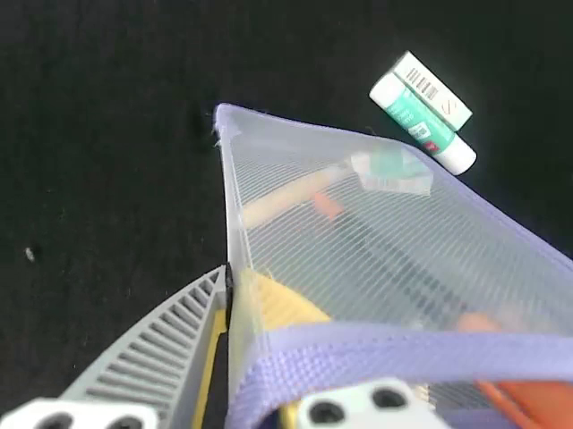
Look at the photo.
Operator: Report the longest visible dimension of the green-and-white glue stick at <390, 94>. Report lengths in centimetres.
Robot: 9.1 cm
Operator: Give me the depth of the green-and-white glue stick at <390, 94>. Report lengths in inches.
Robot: 11.1 in
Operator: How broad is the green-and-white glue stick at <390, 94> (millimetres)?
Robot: 20 mm
